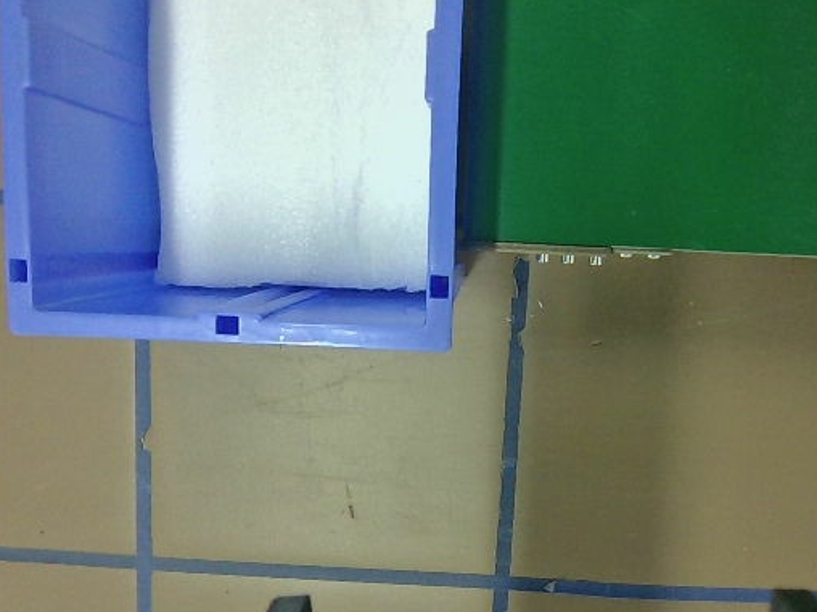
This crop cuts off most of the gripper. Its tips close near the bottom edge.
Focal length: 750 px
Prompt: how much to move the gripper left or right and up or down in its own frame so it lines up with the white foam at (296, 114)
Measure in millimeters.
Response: left: 117 mm; up: 157 mm

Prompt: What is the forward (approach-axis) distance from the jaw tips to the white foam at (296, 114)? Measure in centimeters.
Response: around 28.2 cm

